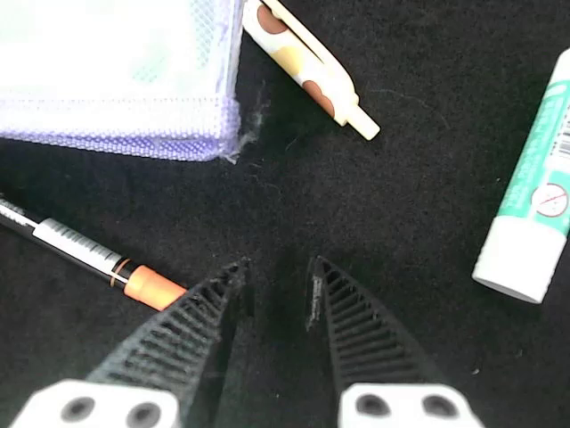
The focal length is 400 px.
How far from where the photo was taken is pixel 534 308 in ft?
0.46

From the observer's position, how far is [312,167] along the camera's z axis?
145 millimetres

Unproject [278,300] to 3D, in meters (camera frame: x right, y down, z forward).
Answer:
(0.000, 0.032, 0.142)

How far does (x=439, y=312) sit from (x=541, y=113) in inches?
2.99

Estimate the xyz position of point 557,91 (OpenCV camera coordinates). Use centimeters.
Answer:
(9.2, -3.9, 13.3)

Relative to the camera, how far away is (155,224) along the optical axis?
0.14 meters

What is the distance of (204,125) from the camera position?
104 millimetres

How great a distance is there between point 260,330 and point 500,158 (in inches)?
4.12

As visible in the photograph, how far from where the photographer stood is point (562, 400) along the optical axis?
13.6cm

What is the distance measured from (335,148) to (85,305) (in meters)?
0.10

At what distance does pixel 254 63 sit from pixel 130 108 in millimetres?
57

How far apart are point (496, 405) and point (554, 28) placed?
0.14 m

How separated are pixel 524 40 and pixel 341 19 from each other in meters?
0.07

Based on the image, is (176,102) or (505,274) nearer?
(176,102)

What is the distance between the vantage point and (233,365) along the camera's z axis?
5.55 inches

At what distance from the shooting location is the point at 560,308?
0.454ft

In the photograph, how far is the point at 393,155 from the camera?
144mm

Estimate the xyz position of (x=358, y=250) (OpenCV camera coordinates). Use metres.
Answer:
(0.028, 0.014, 0.142)

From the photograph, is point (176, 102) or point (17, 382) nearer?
point (176, 102)

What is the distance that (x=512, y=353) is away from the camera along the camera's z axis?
0.453 feet

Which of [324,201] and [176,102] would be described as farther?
[324,201]
